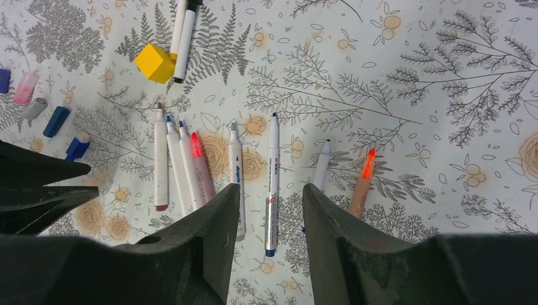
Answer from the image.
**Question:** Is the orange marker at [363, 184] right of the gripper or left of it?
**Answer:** Right.

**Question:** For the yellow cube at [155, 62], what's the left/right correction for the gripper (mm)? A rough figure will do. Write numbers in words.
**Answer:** Left by one hundred ten millimetres.

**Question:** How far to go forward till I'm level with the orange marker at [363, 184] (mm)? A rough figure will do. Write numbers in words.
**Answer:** Forty-seven millimetres.

